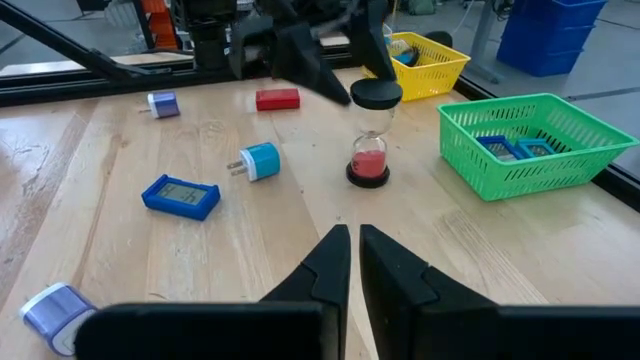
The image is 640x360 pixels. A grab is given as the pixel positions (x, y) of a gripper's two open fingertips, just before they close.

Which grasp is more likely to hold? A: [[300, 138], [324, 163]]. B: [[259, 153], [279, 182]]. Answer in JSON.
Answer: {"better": "B", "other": "misses"}

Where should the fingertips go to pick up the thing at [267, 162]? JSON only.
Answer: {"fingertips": [[221, 176], [284, 161]]}

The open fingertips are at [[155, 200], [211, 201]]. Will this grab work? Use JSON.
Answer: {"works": false, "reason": "too_narrow"}

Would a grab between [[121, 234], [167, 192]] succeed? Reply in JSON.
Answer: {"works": false, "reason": "finger_hits_object"}

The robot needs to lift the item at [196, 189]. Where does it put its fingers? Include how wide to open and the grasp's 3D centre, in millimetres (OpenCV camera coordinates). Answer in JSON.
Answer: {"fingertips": [[157, 228], [200, 176]], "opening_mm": 75, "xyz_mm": [-134, 17, 310]}

